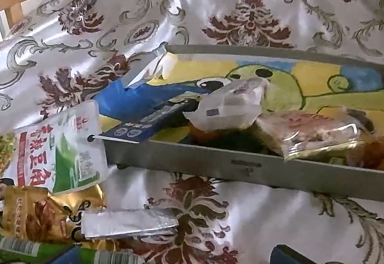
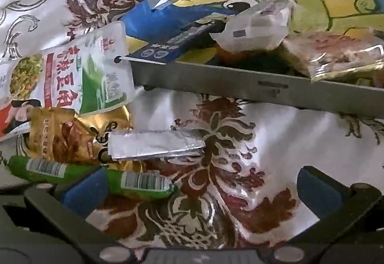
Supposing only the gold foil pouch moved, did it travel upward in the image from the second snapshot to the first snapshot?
no
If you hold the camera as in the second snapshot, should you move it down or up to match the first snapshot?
up
